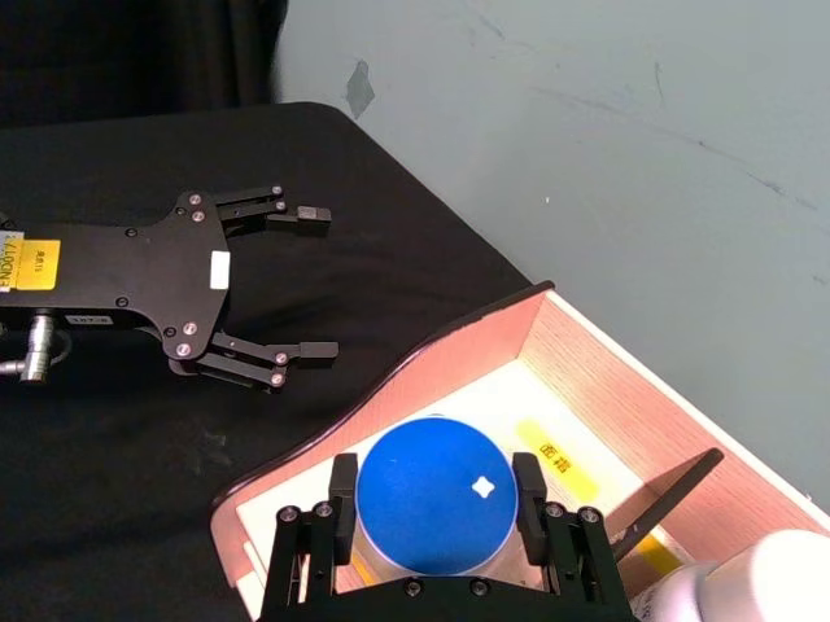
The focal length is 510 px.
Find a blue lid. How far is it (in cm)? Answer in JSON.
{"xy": [431, 494], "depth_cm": 14.8}
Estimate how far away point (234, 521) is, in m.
0.221
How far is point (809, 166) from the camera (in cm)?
29.0
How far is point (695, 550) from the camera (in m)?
0.242
